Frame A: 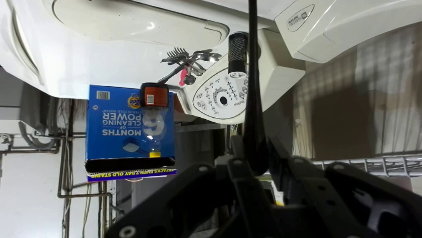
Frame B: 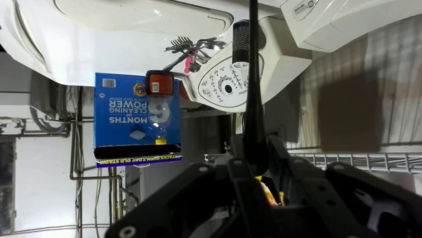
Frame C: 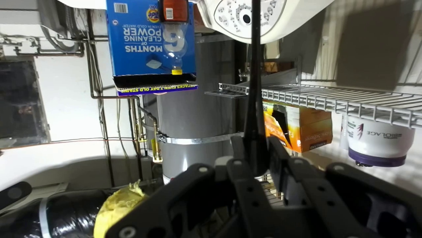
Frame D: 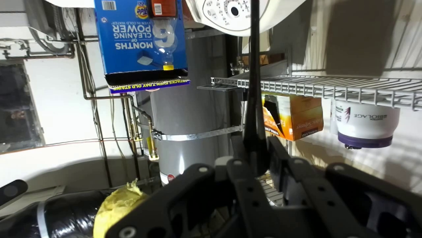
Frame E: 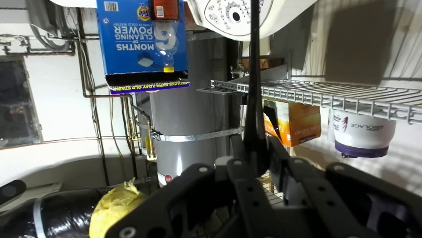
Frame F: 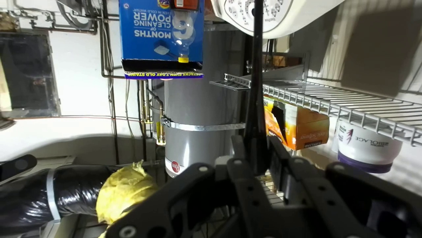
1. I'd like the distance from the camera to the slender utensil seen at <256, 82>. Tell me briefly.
6 inches or so.
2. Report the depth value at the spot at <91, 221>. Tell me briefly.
Approximately 80 inches.
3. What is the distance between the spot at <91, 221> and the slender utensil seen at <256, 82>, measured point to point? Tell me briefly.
Estimated: 91 inches.
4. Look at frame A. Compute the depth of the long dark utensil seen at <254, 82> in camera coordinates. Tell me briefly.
I'd say 6 inches.
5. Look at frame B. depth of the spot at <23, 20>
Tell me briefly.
19 inches from the camera.
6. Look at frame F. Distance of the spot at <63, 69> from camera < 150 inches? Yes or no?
yes
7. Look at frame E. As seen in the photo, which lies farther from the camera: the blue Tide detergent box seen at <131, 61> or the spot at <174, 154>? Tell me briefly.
The spot at <174, 154> sits farther back.
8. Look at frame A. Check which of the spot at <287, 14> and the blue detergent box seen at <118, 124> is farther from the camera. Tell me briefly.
That would be the blue detergent box seen at <118, 124>.
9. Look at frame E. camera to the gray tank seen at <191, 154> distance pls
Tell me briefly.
That's 55 inches.
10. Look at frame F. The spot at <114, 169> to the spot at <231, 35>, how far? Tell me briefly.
55 inches or so.
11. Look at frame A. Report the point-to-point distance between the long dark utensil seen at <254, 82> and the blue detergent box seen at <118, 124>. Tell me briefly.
The distance is about 30 inches.
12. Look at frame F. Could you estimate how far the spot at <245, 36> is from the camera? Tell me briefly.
That's 57 inches.
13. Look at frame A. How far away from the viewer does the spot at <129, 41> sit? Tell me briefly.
It's about 21 inches away.
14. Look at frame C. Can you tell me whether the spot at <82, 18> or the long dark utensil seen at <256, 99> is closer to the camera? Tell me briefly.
The long dark utensil seen at <256, 99>.
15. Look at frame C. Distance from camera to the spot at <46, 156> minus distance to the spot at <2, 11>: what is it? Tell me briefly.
30 inches farther.
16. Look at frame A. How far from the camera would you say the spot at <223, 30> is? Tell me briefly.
20 inches from the camera.
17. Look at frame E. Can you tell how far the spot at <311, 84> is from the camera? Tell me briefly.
It's roughly 33 inches from the lens.
